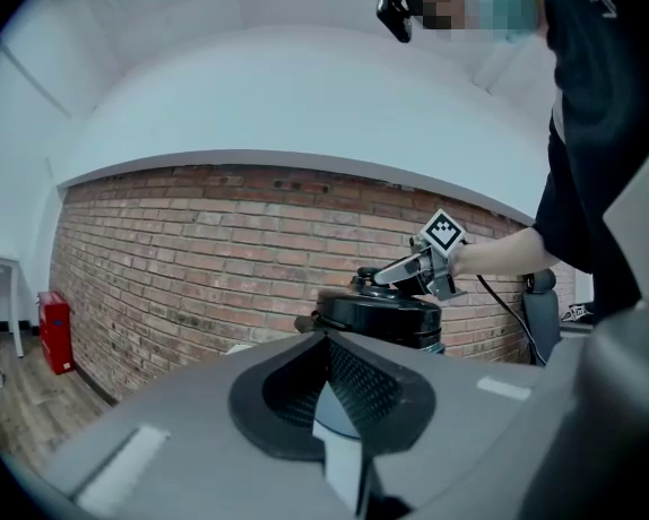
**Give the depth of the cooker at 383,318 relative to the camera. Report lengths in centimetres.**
21.9 centimetres, roughly.

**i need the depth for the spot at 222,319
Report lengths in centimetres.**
The spot at 222,319 sits about 55.8 centimetres away.

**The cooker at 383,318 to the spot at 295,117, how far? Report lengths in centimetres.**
Approximately 72.6 centimetres.

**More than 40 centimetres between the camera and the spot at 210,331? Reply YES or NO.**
YES.

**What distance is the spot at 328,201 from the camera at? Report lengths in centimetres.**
64.2 centimetres.

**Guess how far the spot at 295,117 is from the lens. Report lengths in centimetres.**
Maybe 52.8 centimetres.

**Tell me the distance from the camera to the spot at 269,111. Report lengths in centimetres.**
It's roughly 52.4 centimetres from the lens.

